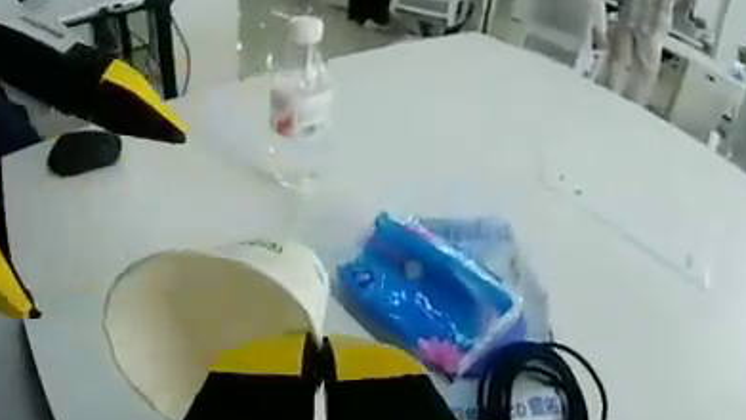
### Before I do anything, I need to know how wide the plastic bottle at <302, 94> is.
2.3 inches.

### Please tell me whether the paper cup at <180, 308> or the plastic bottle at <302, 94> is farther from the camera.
The plastic bottle.

